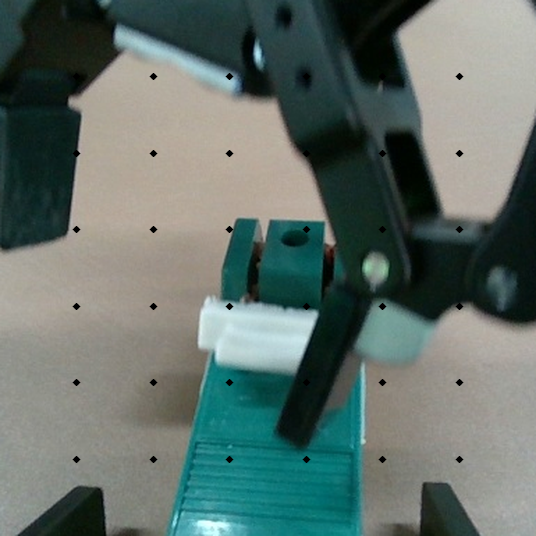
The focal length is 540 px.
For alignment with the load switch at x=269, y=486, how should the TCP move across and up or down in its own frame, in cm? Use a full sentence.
Lining up the fingers on the load switch at x=269, y=486 means moving them 0.5 cm to the right and 2.5 cm up.
